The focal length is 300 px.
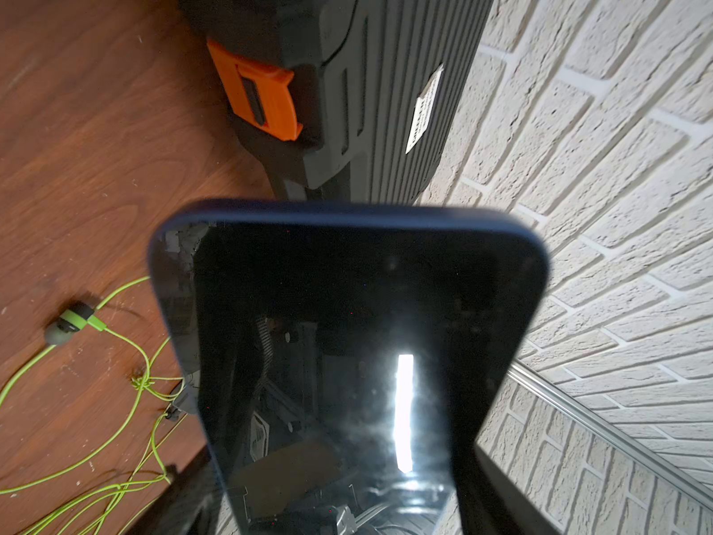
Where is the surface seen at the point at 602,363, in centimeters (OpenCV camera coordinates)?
(46.1, 17.0, 58.3)

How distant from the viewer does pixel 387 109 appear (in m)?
0.216

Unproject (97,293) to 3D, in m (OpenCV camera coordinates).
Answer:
(-0.160, 0.015, 0.176)

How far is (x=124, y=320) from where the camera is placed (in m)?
0.203

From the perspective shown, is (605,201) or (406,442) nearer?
(406,442)

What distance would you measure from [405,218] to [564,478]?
85.8cm

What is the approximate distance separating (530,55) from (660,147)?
16.4 cm

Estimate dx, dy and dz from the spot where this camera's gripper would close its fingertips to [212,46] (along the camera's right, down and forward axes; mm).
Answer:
(-62, -148, 43)

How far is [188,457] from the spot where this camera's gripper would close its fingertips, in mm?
463

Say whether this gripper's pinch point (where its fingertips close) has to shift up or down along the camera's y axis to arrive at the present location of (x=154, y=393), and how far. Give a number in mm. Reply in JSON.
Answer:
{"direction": "down", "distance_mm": 60}

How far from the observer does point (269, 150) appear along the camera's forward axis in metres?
0.181

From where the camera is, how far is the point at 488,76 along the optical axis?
387mm

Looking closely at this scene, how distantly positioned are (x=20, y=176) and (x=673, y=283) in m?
0.637

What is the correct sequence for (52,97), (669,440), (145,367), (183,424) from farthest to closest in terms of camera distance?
1. (669,440)
2. (183,424)
3. (145,367)
4. (52,97)

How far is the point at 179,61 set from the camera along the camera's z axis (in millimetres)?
154

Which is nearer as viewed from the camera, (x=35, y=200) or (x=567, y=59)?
(x=35, y=200)

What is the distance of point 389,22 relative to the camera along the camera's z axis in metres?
0.161

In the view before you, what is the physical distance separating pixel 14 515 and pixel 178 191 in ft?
0.842

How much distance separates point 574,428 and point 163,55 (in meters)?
0.932

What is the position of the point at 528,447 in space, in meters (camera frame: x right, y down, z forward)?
(0.379, 0.374, 0.672)

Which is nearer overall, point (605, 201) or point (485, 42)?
point (485, 42)

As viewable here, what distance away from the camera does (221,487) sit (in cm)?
7.9

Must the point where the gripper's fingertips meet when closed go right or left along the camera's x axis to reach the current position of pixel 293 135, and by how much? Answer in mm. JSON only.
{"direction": "left", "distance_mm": 28}

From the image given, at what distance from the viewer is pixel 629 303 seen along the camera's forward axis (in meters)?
0.472

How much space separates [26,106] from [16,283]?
0.079m

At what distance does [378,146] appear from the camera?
235mm

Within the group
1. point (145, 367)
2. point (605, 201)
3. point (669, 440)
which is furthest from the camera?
point (669, 440)
